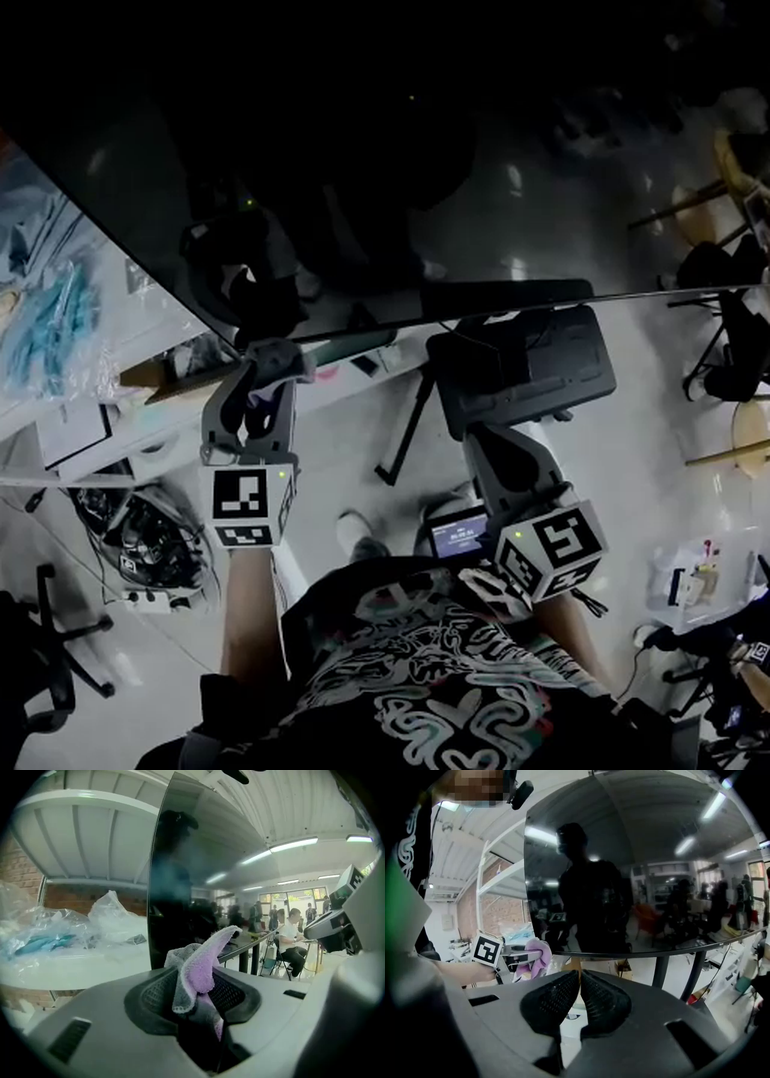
pixel x=207, y=891 distance from viewpoint: 5in
greater camera distance (the TV screen at x=180, y=884, pixel x=209, y=983): The TV screen at x=180, y=884
lens-to-cloth at x=202, y=961 distance: 3in
nearer item, pixel x=171, y=977 vs pixel x=191, y=898: Pixel x=171, y=977
line length pixel x=171, y=977 to the TV screen at x=180, y=884: 4in
